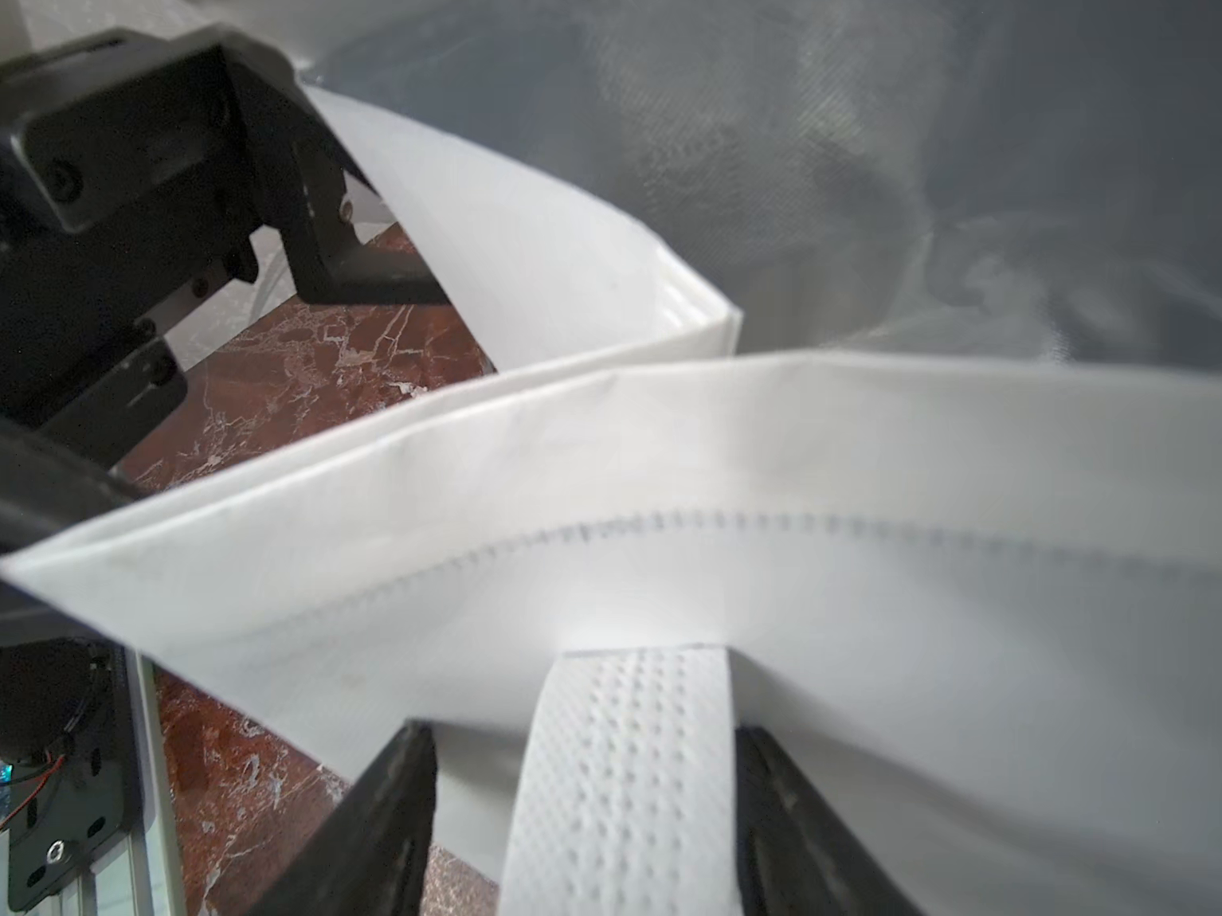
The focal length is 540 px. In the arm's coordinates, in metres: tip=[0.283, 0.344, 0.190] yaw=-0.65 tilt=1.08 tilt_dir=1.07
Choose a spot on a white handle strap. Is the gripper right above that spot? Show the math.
White handle strap: pixel (623, 770)
Going straight down, the gripper lands at: (582, 748)
Error right in the picture ≈ 0.012 m
Error up in the picture ≈ -0.006 m
Picture right, in the arm's axes = (cos(yaw), sin(yaw)) = (cos(-0.65), sin(-0.65)) = (0.796, -0.605)
Picture up, in the arm's axes = (-sin(yaw), cos(yaw)) = (0.605, 0.796)
Move = error right × picture right + error up × picture up = 0.012 × (0.796, -0.605) + (-0.006) × (0.605, 0.796) = (0.006, -0.012) m
New position = tip + move = (0.283, 0.344) + (0.006, -0.012) = (0.289, 0.332) m
Length of the move = √(0.006² + (-0.012)²) = 0.013 m
Lined up (within 0.02 m)? 0.013 < 0.02, so yes
